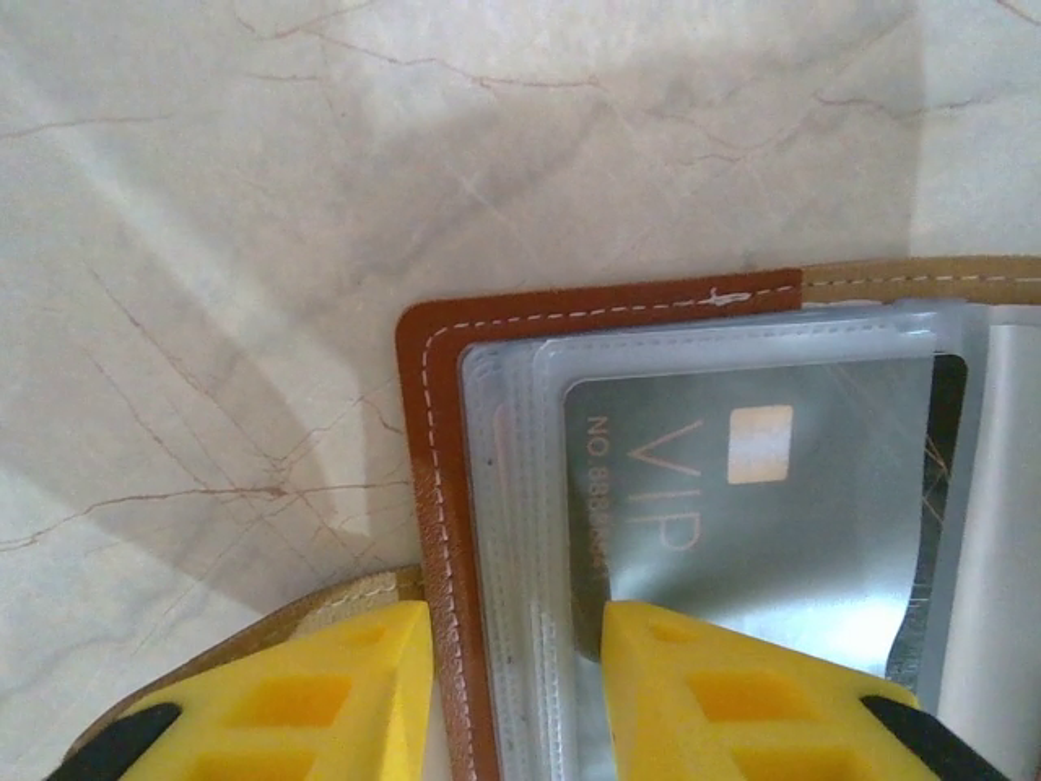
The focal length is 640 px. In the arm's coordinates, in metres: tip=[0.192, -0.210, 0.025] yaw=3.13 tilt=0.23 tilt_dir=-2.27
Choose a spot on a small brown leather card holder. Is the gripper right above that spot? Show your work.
Small brown leather card holder: pixel (426, 441)
Spot straight below the gripper: (513, 620)
Offset right in the image ~ -0.011 m
Offset up in the image ~ 0.028 m
Image right, in the arm's axes = (cos(yaw), sin(yaw)) = (cos(3.13), sin(3.13)) = (-1.000, 0.012)
Image up, in the arm's axes = (-sin(yaw), cos(yaw)) = (-0.012, -1.000)
Move = offset right * image right + offset up * image up = -0.011 * (-1.000, 0.012) + 0.028 * (-0.012, -1.000) = (0.011, -0.028) m
Target = tip + move = (0.192, -0.210) + (0.011, -0.028) = (0.203, -0.238) m
Distance to move = sqrt(0.011**2 + (-0.028)**2) = 0.030 m
Lined up (within 0.02 m)? 0.030 >= 0.02, so no
